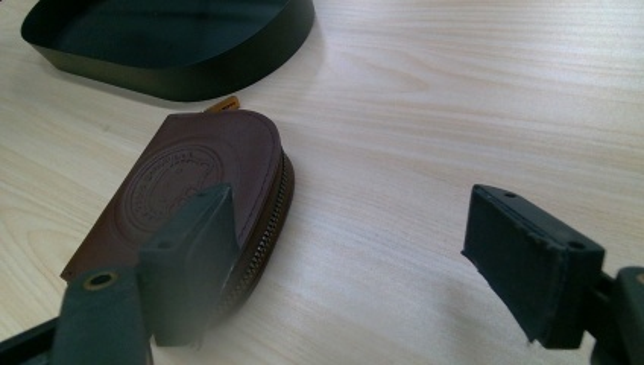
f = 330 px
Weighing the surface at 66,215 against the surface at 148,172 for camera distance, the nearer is the surface at 148,172.
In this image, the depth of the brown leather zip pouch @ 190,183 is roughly one hundred fifty-three millimetres.
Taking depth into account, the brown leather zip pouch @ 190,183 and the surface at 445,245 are one hundred seventeen millimetres apart.
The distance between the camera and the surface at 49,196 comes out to two hundred eleven millimetres.
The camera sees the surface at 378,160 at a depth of one hundred sixty-eight millimetres.
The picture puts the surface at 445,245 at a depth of one hundred thirty-eight millimetres.
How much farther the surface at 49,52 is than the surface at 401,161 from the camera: one hundred nine millimetres.
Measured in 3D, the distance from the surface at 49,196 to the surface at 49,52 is one hundred forty-three millimetres.
